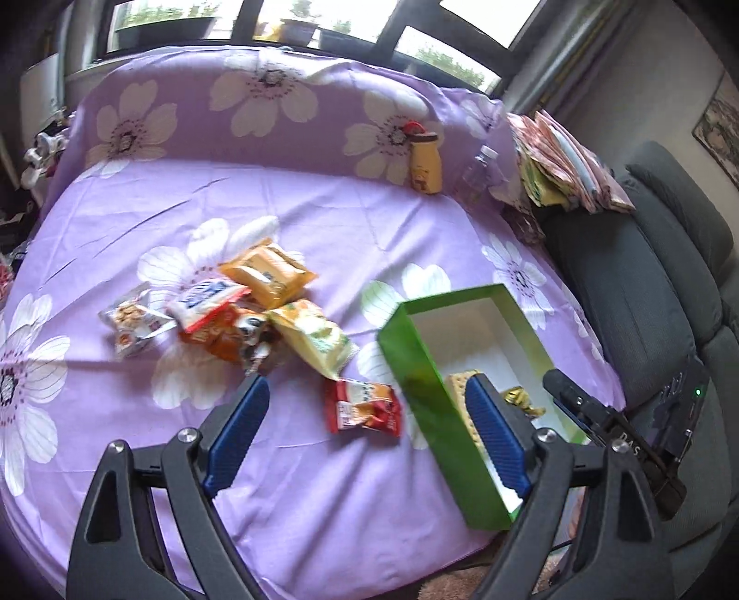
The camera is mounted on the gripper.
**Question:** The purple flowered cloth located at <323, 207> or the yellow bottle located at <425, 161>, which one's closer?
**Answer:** the purple flowered cloth

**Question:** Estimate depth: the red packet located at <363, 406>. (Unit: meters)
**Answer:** 0.264 m

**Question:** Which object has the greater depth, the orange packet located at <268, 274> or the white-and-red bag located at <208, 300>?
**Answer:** the orange packet

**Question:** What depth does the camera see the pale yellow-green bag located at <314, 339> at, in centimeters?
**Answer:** 26.8 cm

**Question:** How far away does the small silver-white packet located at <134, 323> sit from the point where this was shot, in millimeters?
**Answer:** 194 mm

